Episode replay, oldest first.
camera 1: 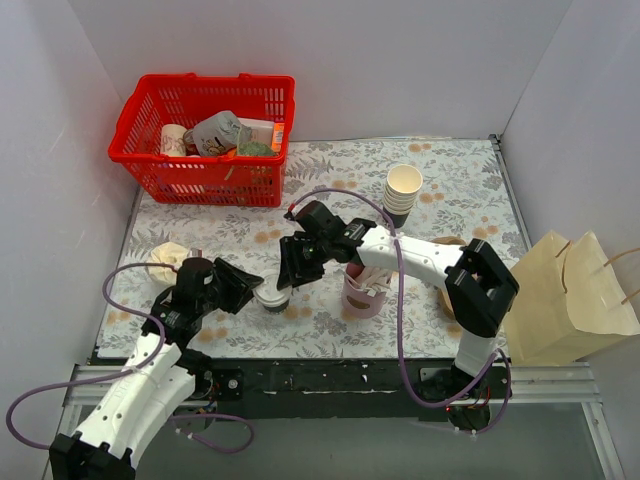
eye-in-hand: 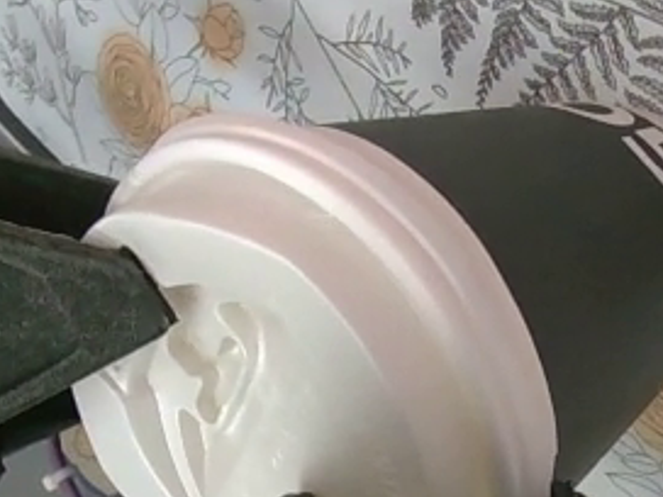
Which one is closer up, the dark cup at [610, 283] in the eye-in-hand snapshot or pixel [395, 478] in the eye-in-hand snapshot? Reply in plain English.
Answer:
Closer: pixel [395, 478] in the eye-in-hand snapshot
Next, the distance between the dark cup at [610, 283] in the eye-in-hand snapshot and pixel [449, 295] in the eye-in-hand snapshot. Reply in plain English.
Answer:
Straight line: 1.9 in.
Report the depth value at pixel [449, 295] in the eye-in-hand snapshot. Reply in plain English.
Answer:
Pixel [449, 295] in the eye-in-hand snapshot sits about 5.1 in away.
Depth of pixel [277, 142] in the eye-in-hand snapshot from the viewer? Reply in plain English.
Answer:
The camera is 5.7 in from pixel [277, 142] in the eye-in-hand snapshot.
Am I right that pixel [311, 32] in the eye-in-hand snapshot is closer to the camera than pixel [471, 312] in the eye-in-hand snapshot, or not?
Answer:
nope
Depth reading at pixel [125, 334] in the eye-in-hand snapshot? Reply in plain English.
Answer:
Looks like 5.7 in.
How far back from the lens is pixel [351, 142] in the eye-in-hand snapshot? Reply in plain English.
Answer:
Roughly 5.7 in.
